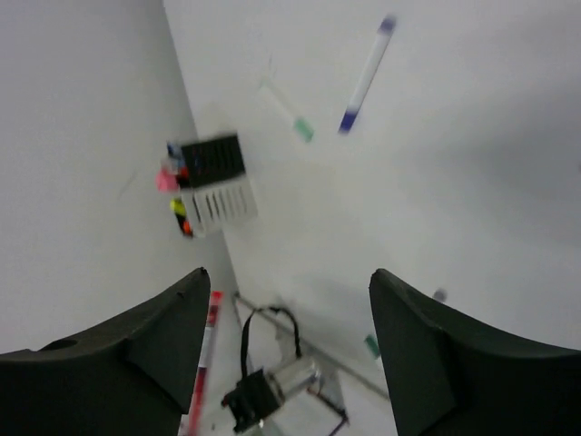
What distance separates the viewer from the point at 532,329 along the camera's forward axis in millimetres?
303

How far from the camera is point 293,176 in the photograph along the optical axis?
53.3 centimetres

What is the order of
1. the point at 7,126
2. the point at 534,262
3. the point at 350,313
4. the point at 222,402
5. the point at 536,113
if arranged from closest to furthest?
the point at 536,113, the point at 534,262, the point at 350,313, the point at 222,402, the point at 7,126

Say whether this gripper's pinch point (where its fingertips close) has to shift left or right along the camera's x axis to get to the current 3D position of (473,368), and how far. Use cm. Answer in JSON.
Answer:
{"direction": "right", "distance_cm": 3.5}

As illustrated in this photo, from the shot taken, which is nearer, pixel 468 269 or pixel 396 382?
pixel 396 382

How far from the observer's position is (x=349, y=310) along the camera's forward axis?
1.715ft

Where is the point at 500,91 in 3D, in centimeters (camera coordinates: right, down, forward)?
(15.2, -9.8, 26.5)

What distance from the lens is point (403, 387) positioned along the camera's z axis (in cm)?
10.4

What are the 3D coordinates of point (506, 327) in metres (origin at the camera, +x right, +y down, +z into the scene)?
(0.191, 0.096, 0.322)

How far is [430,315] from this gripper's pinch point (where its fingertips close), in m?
0.07

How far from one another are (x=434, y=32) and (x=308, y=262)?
37.3cm

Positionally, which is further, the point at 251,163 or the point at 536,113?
the point at 251,163

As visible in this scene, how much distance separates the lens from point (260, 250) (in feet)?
2.35

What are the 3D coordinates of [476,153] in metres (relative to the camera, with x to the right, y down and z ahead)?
(0.149, -0.058, 0.294)

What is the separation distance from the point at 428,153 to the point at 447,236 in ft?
0.27

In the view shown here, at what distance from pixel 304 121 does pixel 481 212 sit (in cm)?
25.2

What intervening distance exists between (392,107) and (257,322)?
0.63 metres

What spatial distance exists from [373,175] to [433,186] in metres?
0.08

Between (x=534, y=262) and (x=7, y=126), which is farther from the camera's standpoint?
(x=7, y=126)

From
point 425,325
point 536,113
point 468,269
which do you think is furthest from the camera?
point 468,269

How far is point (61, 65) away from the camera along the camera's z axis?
2.345 feet

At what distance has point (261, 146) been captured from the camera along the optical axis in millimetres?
579

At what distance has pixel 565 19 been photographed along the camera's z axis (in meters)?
0.22

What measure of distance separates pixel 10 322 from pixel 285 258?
23.07 inches

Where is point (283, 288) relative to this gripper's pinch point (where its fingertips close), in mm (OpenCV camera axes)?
(-23, 104, 533)

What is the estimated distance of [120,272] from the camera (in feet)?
2.70

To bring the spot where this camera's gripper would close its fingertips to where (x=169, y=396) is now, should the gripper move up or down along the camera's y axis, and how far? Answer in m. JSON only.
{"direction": "down", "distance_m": 0.026}
